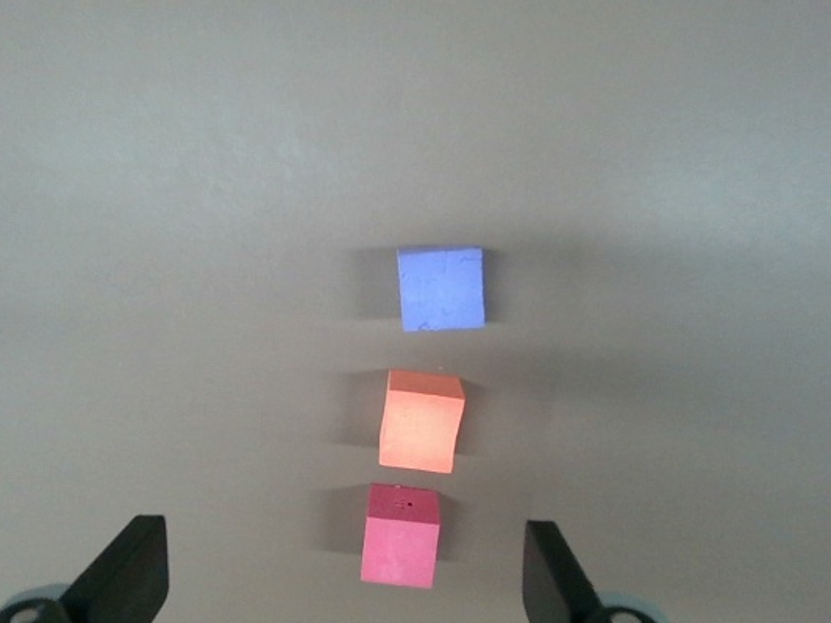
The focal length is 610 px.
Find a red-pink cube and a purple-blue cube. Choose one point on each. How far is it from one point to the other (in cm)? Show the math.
Red-pink cube: pixel (402, 522), depth ≈ 49.1 cm
Purple-blue cube: pixel (439, 277), depth ≈ 45.0 cm
Difference in the image plane ≈ 19.7 cm
Depth difference = 49.1 - 45.0 = 4.1 cm
Straight-line distance = sqrt(difference in the image plane^2 + depth difference^2) = sqrt(19.7^2 + 4.1^2) = 20.1 cm
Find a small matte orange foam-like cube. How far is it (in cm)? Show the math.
Position in the image: (422, 412)
Edges: (415, 468), (428, 374)
Size in pixels = sqrt((428 - 415)^2 + (468 - 374)^2) = 95 px
Physical size ≈ 7.8 cm
Depth = focal length * physical size / size in pixels = 610 * 7.8 / 95 = 50.1 cm
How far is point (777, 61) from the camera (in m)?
0.47
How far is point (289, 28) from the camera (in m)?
0.47
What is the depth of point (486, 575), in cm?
56.3
